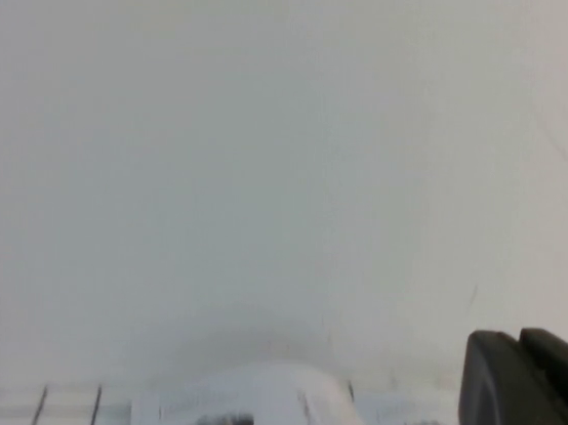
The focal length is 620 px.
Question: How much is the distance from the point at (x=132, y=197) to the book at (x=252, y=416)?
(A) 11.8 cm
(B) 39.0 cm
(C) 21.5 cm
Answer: (C)

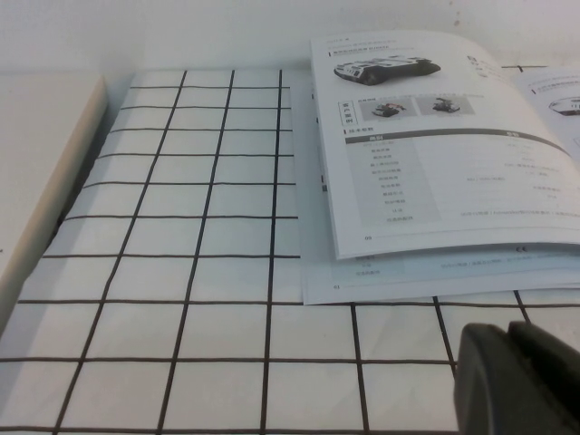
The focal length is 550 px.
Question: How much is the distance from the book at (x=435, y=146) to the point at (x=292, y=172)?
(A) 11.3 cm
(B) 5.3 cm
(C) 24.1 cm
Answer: (A)

